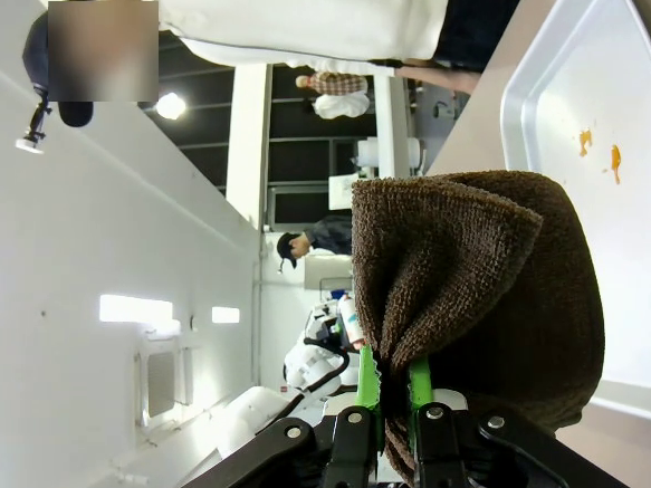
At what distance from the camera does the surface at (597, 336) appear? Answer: 0.4 feet
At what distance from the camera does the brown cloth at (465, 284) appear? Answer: 0.4 feet
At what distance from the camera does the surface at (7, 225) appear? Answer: 5.0 feet
